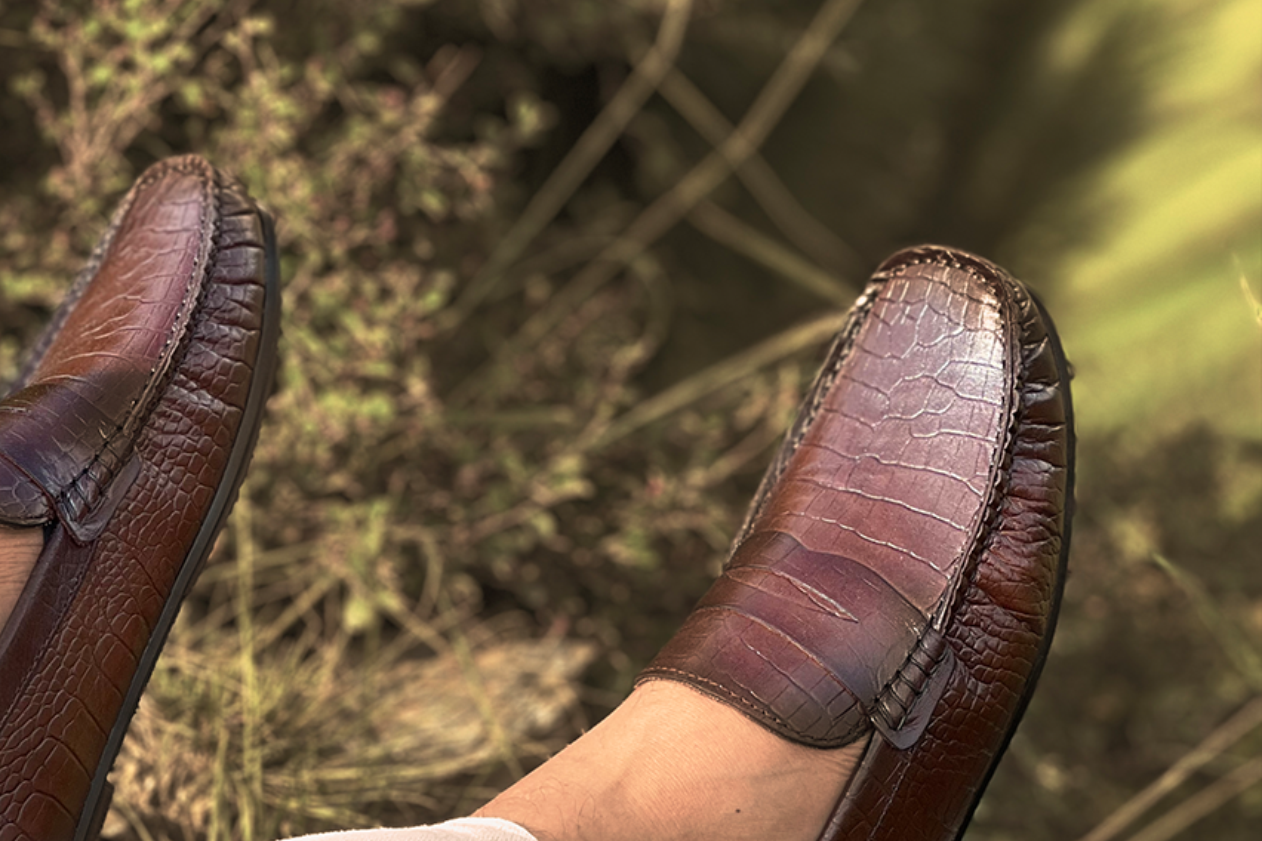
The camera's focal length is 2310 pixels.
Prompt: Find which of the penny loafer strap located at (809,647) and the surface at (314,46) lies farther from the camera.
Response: the surface at (314,46)

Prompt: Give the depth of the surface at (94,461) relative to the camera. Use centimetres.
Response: around 69.3 cm

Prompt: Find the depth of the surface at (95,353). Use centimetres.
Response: around 72.8 cm

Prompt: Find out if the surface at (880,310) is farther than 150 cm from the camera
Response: no

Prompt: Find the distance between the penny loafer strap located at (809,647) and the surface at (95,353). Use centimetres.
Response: around 24.3 cm

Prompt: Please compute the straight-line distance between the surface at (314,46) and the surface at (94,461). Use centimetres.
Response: around 31.9 cm

